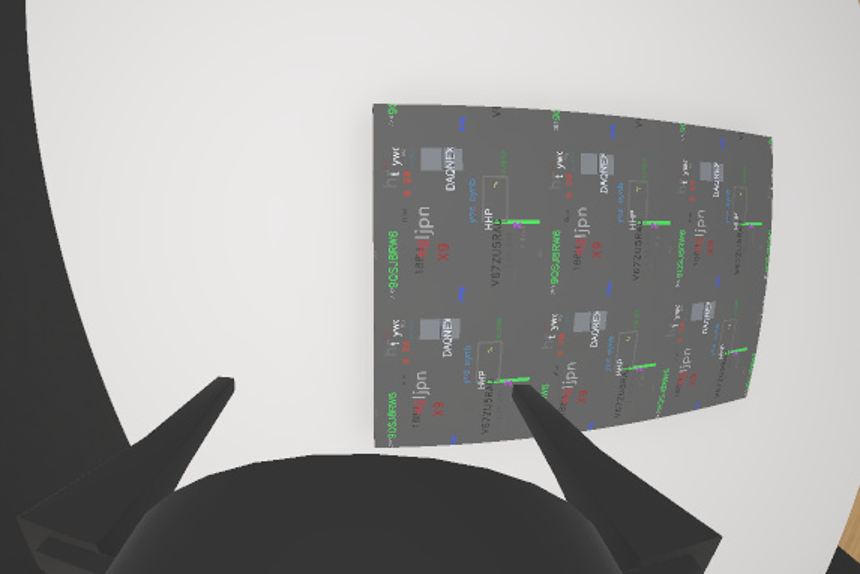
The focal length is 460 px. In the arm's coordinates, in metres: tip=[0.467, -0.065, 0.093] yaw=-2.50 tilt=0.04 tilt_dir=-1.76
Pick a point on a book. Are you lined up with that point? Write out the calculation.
Book: pixel (560, 268)
Spot straight below the gripper: (371, 353)
Offset right in the picture: about 0.079 m
Offset up in the picture: about 0.040 m
Picture right, in the arm's axes = (cos(yaw), sin(yaw)) = (cos(-2.50), sin(-2.50)) = (-0.801, -0.598)
Picture up, in the arm's axes = (-sin(yaw), cos(yaw)) = (0.598, -0.801)
Move = offset right * picture right + offset up * picture up = 0.079 * (-0.801, -0.598) + 0.040 * (0.598, -0.801) = (-0.039, -0.079) m
Target = tip + move = (0.467, -0.065) + (-0.039, -0.079) = (0.428, -0.144) m
Length of the move = sqrt((-0.039)^2 + (-0.079)^2) = 0.088 m
Lined up (within 0.02 m)? 0.088 >= 0.02, so no
